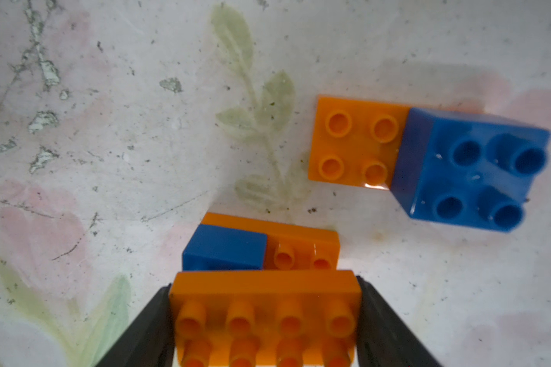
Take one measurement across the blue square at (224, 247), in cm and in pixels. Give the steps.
True size ≈ 3.3 cm
Edge pixels: (186, 247), (265, 247)
Size in pixels = 265 - 186 = 79 px
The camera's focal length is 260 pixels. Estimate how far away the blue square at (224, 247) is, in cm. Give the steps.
Depth = focal length · true size / size in pixels = 260 · 3.3 / 79 = 10.9 cm
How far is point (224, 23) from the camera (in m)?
0.103
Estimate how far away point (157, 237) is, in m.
0.136
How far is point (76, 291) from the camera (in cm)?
15.6
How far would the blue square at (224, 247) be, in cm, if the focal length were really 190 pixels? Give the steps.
Depth = focal length · true size / size in pixels = 190 · 3.3 / 79 = 7.9 cm
